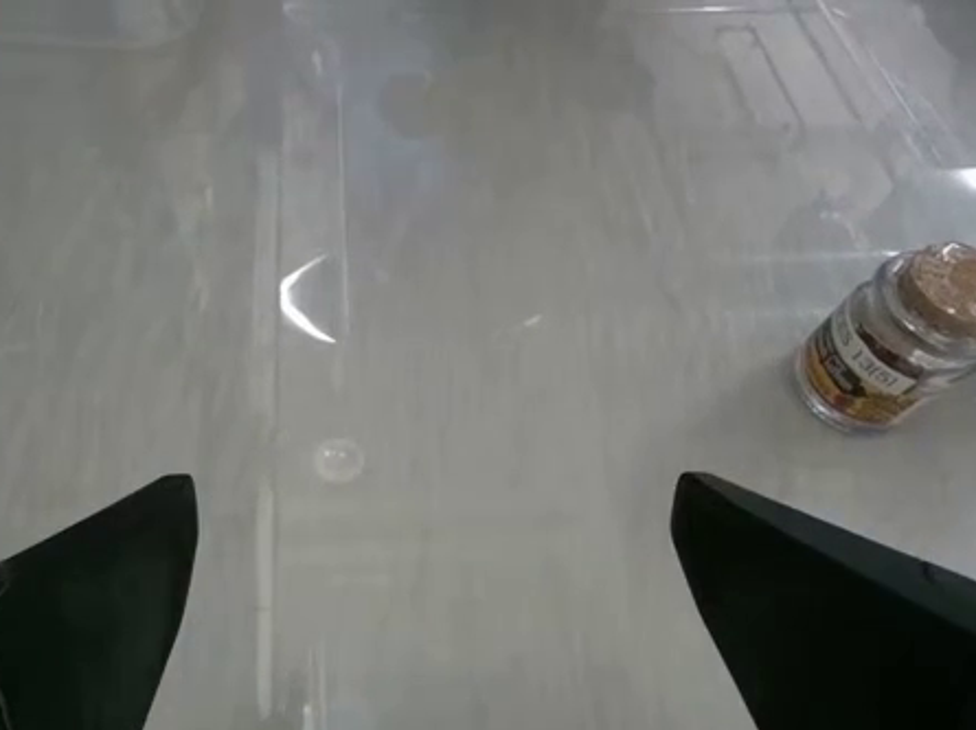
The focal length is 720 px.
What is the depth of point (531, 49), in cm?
34.9
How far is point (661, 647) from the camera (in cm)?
20.8
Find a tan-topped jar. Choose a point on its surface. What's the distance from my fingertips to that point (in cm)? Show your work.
Where the fingertips would meet: pixel (455, 513), depth ≈ 10.9 cm
Tan-topped jar: pixel (922, 325), depth ≈ 20.4 cm
Ahead = object depth - fingertip depth = 20.4 - 10.9 = 9.5 cm
Right of the fingertips ≈ 14.4 cm
Down from the fingertips ≈ -3.7 cm
Straight-line distance = sqrt(ahead^2 + right^2 + down^2) = sqrt(9.5^2 + 14.4^2 + (-3.7)^2) = 17.6 cm
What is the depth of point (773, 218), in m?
0.29
